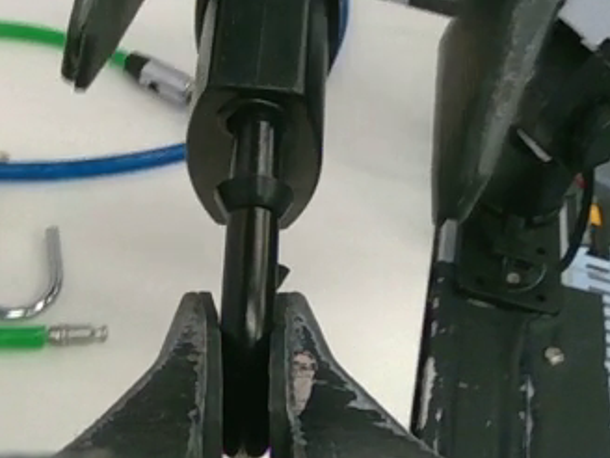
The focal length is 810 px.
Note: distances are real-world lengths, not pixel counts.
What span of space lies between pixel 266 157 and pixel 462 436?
1.188 feet

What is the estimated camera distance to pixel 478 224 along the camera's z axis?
1.806ft

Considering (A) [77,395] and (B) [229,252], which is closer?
(B) [229,252]

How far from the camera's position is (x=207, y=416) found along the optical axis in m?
0.088

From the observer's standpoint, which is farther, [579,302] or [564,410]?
[579,302]

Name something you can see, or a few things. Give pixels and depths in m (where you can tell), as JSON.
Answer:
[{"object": "black lock", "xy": [265, 73], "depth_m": 0.132}, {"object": "blue cable", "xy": [38, 168]}]

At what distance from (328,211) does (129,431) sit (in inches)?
18.48

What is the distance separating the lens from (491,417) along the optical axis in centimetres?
47.0

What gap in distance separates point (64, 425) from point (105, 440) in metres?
0.361

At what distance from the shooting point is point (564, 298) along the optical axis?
53.6 cm

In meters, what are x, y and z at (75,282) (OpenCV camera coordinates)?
(-0.138, 0.031, 0.474)

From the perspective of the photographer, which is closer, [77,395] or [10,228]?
[77,395]

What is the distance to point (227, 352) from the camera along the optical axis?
10.9cm

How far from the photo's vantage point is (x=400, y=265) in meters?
0.532

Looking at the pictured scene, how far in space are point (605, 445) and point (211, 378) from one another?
424mm

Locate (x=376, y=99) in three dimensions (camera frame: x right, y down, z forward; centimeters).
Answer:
(5.5, -10.2, 63.6)

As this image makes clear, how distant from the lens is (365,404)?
3.69 inches

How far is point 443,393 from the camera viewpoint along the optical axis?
47.5 centimetres
